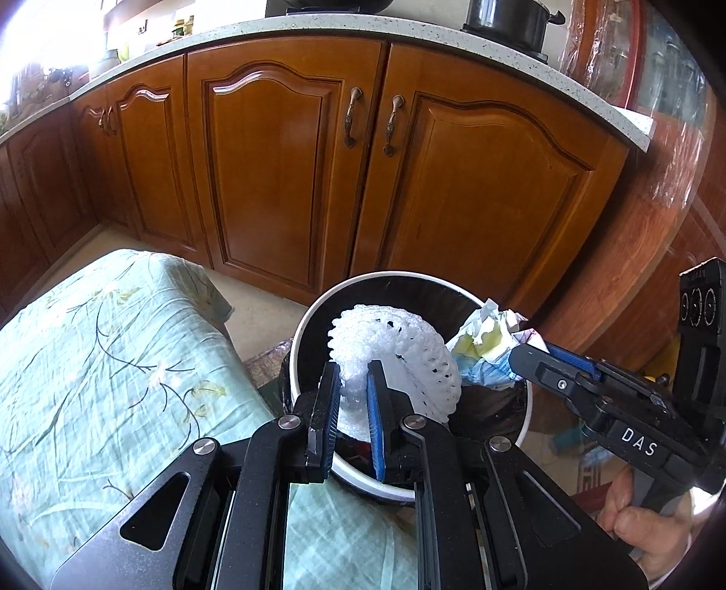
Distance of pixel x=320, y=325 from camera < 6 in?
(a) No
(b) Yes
a
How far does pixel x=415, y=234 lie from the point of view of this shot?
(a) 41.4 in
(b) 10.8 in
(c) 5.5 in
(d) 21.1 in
d
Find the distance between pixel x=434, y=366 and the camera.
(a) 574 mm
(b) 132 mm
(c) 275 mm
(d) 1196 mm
b
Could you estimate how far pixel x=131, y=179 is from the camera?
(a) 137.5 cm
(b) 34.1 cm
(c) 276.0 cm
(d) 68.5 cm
d
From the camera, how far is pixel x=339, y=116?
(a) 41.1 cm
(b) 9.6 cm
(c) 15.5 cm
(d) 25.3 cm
a
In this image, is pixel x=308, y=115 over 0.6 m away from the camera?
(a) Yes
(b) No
b
